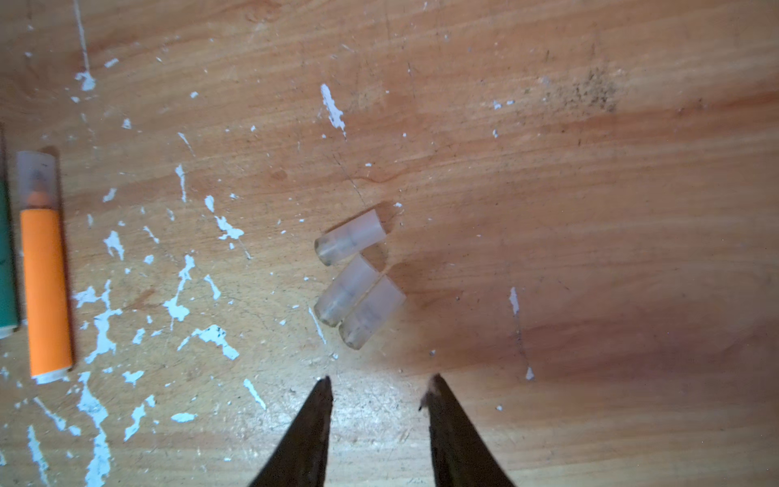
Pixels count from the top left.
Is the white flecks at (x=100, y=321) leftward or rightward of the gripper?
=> left
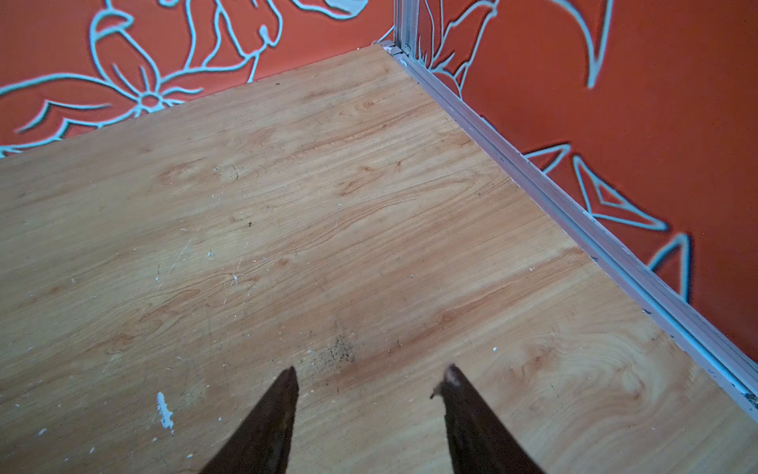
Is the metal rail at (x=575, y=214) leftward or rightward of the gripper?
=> right
